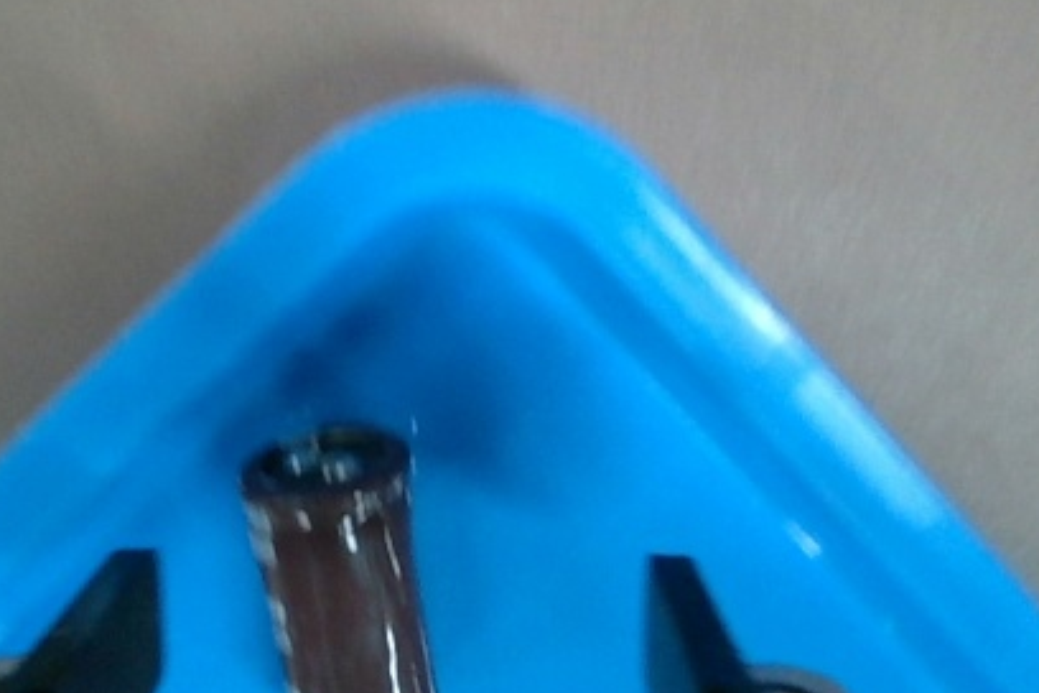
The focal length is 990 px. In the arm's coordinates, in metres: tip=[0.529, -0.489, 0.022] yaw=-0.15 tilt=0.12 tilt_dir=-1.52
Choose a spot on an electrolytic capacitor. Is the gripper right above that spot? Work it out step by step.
Electrolytic capacitor: pixel (342, 620)
Going straight down, the gripper lands at: (402, 621)
Gap right in the image ≈ -0.010 m
Gap up in the image ≈ 0.004 m
Image right, in the arm's axes = (cos(yaw), sin(yaw)) = (cos(-0.15), sin(-0.15)) = (0.989, -0.149)
Image up, in the arm's axes = (-sin(yaw), cos(yaw)) = (0.149, 0.989)
Move = gap right · image right + gap up · image up = -0.010 · (0.989, -0.149) + 0.004 · (0.149, 0.989) = (-0.009, 0.005) m
New position = tip + move = (0.529, -0.489) + (-0.009, 0.005) = (0.520, -0.484) m
Length of the move = √((-0.009)² + 0.005²) = 0.010 m
Lined up (within 0.02 m)? 0.010 < 0.02, so yes
